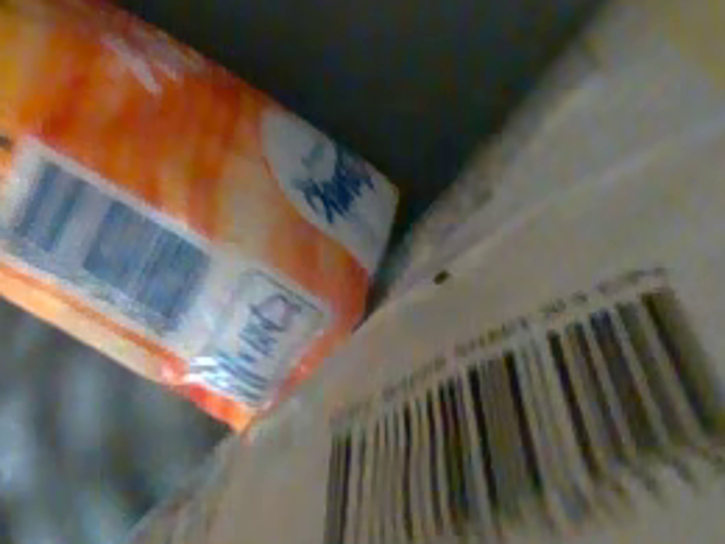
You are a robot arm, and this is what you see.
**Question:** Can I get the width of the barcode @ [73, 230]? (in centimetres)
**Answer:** Close to 1.2cm.

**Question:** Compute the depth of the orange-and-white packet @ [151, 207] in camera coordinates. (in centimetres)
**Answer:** Its depth is about 11.6cm.

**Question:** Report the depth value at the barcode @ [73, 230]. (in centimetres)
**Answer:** It's 11.6cm away.

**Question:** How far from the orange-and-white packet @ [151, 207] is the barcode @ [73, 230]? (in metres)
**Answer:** Roughly 0.010m.

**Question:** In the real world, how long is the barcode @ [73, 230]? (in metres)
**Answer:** It measures roughly 0.026m.

